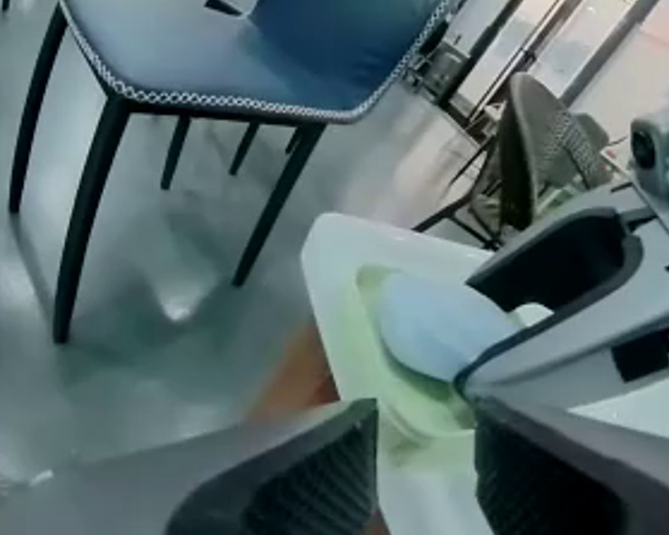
### Figure out whether point (598, 41) or point (228, 51) is nearer the camera.
point (228, 51)

### How far is the soap from where the picture was taken? Use centimeters. Number only.
14.4

